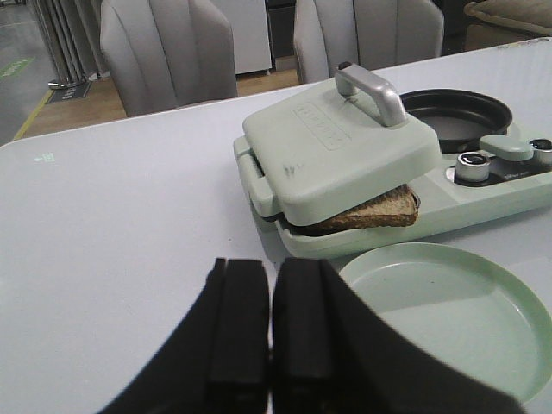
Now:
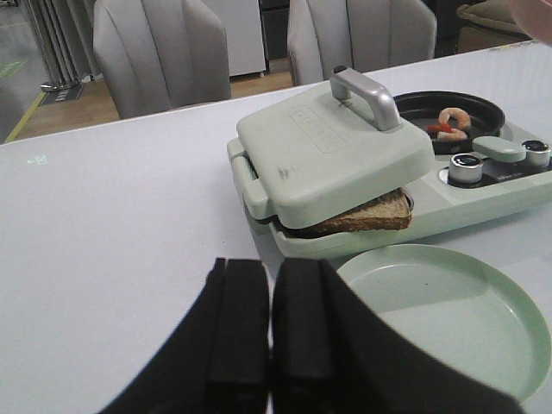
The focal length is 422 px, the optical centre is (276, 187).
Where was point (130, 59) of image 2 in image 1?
[137, 57]
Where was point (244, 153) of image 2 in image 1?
[250, 151]
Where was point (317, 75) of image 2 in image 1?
[323, 73]
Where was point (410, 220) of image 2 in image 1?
[416, 217]
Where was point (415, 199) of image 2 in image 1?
[421, 197]
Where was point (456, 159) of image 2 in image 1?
[463, 157]
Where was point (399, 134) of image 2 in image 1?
[405, 130]
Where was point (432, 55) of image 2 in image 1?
[439, 53]
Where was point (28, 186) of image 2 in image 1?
[36, 183]
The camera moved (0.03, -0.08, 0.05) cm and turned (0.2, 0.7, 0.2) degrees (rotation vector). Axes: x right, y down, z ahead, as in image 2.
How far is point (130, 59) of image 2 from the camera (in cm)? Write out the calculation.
In image 1: (137, 57)
Lens distortion: small
Without the rotation = (137, 57) rotated by (-0.2, -0.7, -0.2) degrees = (131, 59)
Parallax in x = 131 − 130 = 1 px, too small to triangulate
Depth by eye ≈ 157.8 cm
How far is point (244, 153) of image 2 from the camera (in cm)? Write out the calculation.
In image 1: (250, 151)
Lens distortion: small
Without the rotation = (250, 151) rotated by (-0.2, -0.7, -0.2) degrees = (245, 153)
Parallax in x = 245 − 244 = 1 px, too small to triangulate
Depth by eye ≈ 52.6 cm
